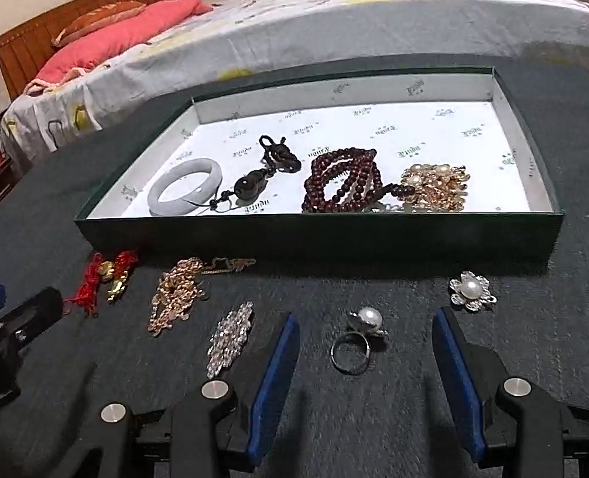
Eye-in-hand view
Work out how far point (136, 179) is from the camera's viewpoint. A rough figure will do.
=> That's 32 centimetres.
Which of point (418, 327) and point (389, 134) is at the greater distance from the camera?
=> Point (389, 134) sits farther back.
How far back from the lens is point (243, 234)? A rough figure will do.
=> 20 centimetres, roughly.
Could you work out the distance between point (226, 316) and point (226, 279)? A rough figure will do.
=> About 3 centimetres apart.
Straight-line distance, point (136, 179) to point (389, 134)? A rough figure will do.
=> Approximately 23 centimetres.
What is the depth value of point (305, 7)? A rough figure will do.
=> Around 62 centimetres.
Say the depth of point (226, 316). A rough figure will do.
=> Maybe 19 centimetres.
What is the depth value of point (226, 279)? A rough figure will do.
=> Looks like 21 centimetres.
